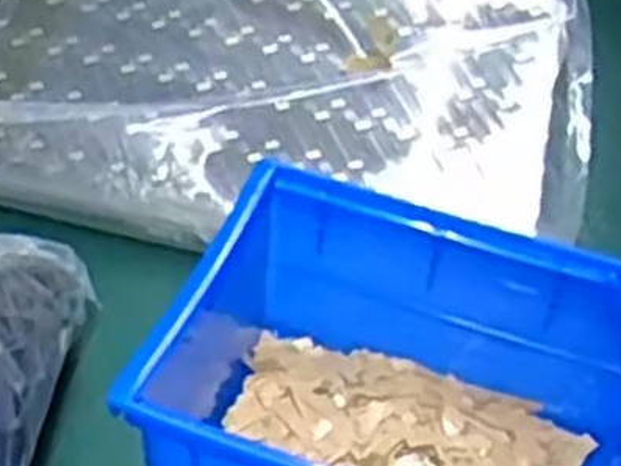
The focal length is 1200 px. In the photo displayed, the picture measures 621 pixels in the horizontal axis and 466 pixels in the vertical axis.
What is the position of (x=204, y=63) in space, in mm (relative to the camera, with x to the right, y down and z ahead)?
(-44, -71, 500)

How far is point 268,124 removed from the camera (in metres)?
0.474

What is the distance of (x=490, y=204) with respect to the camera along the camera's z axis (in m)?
0.453

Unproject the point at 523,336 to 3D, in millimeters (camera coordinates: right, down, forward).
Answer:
(66, 32, 376)

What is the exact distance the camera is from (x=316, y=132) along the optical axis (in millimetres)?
472

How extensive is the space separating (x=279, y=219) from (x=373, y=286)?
0.038m

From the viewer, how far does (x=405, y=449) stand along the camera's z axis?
1.220 feet

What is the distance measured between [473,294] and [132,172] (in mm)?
141

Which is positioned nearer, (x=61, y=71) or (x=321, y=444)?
(x=321, y=444)

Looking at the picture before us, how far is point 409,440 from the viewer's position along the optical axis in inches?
14.75

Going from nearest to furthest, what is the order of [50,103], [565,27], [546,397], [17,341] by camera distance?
[17,341]
[546,397]
[50,103]
[565,27]

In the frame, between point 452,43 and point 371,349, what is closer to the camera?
point 371,349

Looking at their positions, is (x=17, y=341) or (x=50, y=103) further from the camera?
(x=50, y=103)

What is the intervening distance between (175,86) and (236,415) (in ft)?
0.521

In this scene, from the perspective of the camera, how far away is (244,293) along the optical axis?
40.1 centimetres

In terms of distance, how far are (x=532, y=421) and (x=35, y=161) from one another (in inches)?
7.98

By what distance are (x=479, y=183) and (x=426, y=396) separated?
0.106 m

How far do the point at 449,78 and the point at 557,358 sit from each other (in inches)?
6.34

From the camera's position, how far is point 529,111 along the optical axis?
1.596ft

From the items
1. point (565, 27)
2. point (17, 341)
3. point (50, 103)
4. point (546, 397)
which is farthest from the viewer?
point (565, 27)

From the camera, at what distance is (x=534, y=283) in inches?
14.30

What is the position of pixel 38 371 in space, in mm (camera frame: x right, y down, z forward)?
(-81, 41, 354)

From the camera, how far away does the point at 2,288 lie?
356 millimetres
